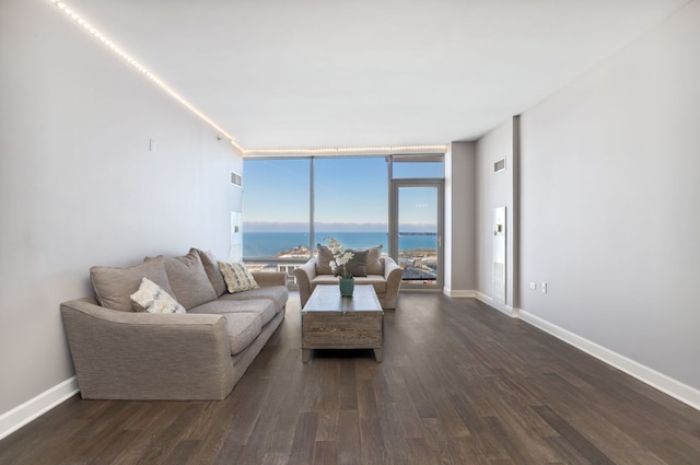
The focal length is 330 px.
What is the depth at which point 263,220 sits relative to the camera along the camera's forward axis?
743 centimetres

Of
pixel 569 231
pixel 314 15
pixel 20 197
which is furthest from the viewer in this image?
pixel 569 231

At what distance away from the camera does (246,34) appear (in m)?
2.67

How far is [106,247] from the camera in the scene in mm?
2762

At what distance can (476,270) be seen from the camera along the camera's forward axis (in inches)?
232

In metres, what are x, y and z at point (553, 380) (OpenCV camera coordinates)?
(1.61, 1.17, 2.64)

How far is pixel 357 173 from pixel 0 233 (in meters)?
5.97

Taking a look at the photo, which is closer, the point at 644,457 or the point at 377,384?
the point at 644,457

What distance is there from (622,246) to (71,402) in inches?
175

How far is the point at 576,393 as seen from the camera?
2.42 m

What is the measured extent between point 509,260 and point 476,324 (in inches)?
44.6

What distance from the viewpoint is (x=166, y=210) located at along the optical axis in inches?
146

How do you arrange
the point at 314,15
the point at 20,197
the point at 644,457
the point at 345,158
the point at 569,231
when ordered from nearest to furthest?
the point at 644,457 → the point at 20,197 → the point at 314,15 → the point at 569,231 → the point at 345,158

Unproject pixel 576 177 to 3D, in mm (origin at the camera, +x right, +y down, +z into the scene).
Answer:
(2353, -567, 3467)

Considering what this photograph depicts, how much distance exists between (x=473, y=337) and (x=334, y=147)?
13.4ft

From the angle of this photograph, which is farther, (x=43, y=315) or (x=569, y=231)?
(x=569, y=231)

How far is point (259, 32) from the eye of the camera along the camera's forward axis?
2.65 metres

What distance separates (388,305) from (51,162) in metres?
4.17

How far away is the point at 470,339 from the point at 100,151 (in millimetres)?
3907

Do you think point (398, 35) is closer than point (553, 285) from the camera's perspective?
Yes

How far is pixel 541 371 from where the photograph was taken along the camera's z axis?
9.20ft

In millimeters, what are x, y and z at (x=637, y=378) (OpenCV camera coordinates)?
(2308, 1169, 2688)

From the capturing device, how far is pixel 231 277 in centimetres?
405
